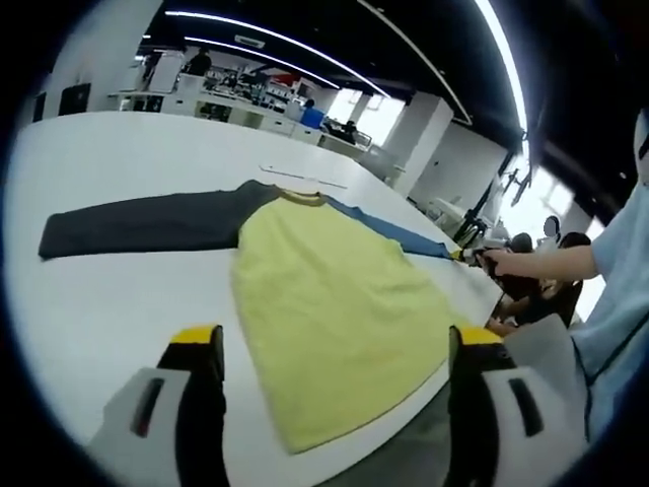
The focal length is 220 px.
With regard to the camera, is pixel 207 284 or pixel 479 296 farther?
pixel 479 296

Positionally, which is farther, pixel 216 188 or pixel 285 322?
pixel 216 188

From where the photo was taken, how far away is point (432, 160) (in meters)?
4.75

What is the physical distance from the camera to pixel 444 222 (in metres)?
2.37

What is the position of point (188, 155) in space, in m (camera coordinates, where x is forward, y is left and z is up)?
(0.393, 0.346, 0.193)

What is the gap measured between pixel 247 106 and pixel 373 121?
4207 millimetres

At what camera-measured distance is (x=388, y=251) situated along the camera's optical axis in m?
0.43

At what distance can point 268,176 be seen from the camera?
48.6 cm

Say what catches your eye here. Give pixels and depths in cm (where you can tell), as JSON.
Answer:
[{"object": "blue sleeve", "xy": [401, 235]}, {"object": "dark grey sleeve", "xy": [132, 228]}, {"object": "white table", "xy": [91, 304]}, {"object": "thin pale strip", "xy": [304, 180], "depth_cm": 57.3}]

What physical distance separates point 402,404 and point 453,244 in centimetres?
74.7

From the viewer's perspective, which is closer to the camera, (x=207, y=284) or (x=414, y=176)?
(x=207, y=284)

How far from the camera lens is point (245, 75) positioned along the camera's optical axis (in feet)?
13.77

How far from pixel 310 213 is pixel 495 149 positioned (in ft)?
17.24

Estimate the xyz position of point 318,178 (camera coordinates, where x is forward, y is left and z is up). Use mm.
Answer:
(641, 47, 182)

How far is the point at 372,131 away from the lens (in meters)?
5.40

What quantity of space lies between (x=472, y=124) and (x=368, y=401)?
5717 millimetres

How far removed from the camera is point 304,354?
174mm

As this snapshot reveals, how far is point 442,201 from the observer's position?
2.30m
